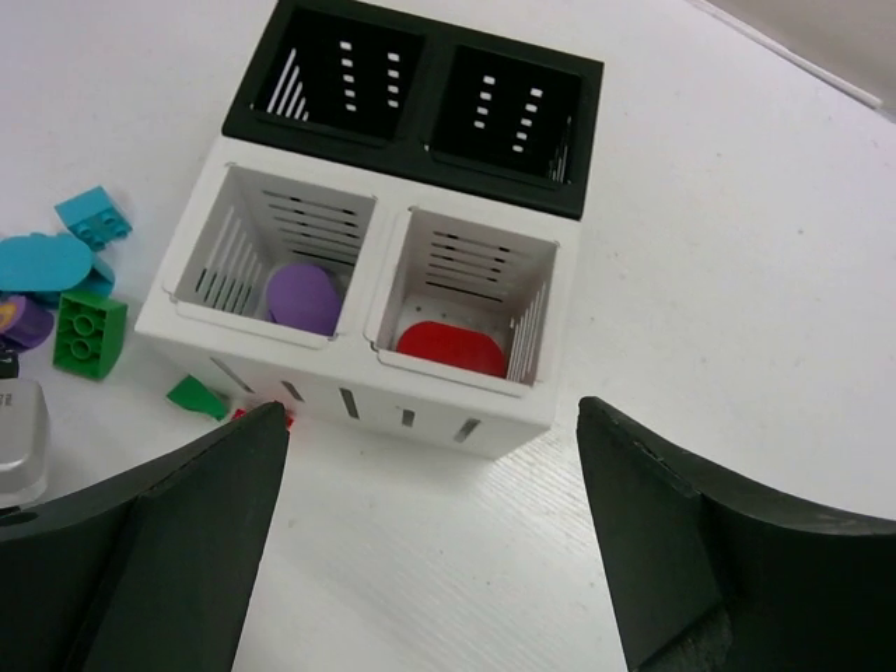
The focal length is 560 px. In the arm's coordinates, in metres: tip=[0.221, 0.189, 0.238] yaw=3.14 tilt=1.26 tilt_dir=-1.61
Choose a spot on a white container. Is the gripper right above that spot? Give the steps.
White container: pixel (417, 252)
Going straight down, the gripper lands at: (407, 500)
Gap right in the picture ≈ 0.000 m
Gap up in the picture ≈ 0.125 m
Picture right, in the arm's axes = (cos(yaw), sin(yaw)) = (cos(3.14), sin(3.14)) = (-1.000, 0.002)
Picture up, in the arm's axes = (-sin(yaw), cos(yaw)) = (-0.002, -1.000)
Move = gap right × picture right + gap up × picture up = 0.000 × (-1.000, 0.002) + 0.125 × (-0.002, -1.000) = (0.000, -0.125) m
New position = tip + move = (0.221, 0.189) + (0.000, -0.125) = (0.221, 0.064) m
Distance to move = √(0.000² + (-0.125)²) = 0.125 m
Lined up (within 0.02 m)? 0.125 ≥ 0.02, so no
